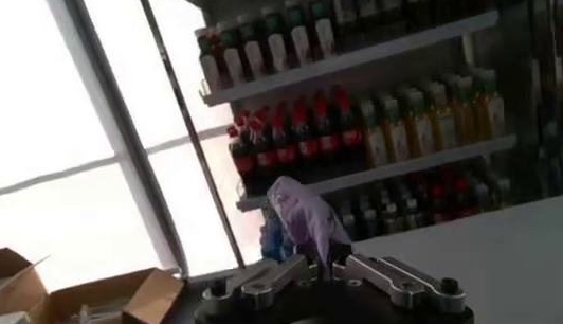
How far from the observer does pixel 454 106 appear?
1.042 metres

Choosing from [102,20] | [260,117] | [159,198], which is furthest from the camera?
[159,198]

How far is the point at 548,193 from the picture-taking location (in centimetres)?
97.1

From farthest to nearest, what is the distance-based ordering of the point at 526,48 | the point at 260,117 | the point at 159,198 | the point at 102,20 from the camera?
the point at 159,198 → the point at 102,20 → the point at 260,117 → the point at 526,48

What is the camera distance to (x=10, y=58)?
1810 mm

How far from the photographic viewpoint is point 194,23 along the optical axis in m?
1.532

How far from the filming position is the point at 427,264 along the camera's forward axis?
0.495m

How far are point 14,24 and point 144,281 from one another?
1.474 metres

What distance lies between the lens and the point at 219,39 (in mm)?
1088

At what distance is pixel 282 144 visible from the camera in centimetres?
111.3

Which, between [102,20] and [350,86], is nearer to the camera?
[350,86]

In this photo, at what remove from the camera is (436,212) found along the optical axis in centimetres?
111.5

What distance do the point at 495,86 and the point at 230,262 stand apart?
5.261ft

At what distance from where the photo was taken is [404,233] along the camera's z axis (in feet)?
1.912

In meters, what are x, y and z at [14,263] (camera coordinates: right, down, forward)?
(-1.462, 0.554, 1.978)

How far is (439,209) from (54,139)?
75.70 inches

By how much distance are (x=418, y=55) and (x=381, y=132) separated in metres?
0.440

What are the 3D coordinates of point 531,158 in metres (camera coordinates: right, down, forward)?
(0.745, -0.011, 0.990)

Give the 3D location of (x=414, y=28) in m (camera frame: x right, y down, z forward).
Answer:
(0.398, -0.400, 1.022)

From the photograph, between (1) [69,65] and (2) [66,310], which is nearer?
(1) [69,65]

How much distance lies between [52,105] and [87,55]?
0.347 metres

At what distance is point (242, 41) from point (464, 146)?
750 mm
